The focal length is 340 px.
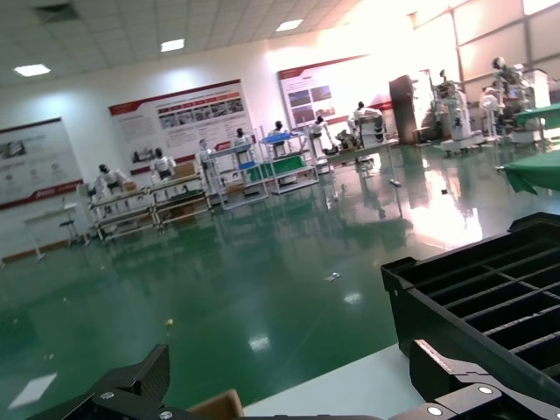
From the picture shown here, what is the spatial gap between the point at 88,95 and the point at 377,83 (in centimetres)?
544.4

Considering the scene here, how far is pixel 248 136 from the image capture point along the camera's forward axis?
6532mm

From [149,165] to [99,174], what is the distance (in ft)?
2.961

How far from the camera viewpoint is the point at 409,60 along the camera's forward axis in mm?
6829

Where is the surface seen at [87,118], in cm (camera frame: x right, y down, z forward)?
(-346.3, -163.3, 618.7)

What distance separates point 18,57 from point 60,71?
2.350 feet

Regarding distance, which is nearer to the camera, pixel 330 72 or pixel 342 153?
pixel 342 153

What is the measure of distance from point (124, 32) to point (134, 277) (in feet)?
12.483

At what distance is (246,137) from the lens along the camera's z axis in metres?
6.458

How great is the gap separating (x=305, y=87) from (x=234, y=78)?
137.9 cm

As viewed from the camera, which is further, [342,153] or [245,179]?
[245,179]

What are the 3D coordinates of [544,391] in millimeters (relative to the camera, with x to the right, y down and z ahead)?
(235, 161, 300)

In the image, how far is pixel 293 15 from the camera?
600.5 centimetres

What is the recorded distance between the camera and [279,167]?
242.05 inches

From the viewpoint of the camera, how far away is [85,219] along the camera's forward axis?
20.230 ft

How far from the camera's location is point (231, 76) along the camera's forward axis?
21.297 feet

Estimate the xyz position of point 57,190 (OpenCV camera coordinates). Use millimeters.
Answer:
(-3952, -325, 6103)

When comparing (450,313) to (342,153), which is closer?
(450,313)

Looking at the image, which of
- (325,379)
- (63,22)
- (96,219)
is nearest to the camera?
(325,379)

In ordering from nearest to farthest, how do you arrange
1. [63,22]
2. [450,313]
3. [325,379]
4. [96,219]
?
1. [450,313]
2. [325,379]
3. [63,22]
4. [96,219]

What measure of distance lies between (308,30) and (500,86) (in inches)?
139.52

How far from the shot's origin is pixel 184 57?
20.986ft

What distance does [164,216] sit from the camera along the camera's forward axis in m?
6.151
